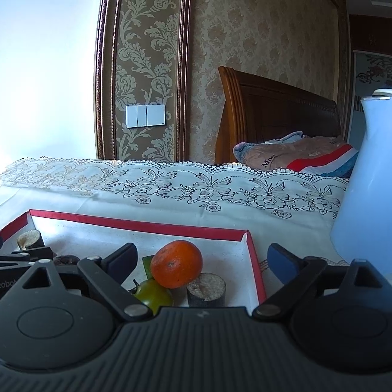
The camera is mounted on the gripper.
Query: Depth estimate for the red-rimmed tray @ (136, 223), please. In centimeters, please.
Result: 26.1cm
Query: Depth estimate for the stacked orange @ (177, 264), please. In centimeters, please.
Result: 16.4cm
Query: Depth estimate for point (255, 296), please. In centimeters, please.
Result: 17.9cm
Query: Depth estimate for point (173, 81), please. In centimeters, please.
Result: 86.9cm
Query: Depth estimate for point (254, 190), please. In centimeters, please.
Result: 43.6cm
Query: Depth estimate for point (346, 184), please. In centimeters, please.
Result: 46.7cm
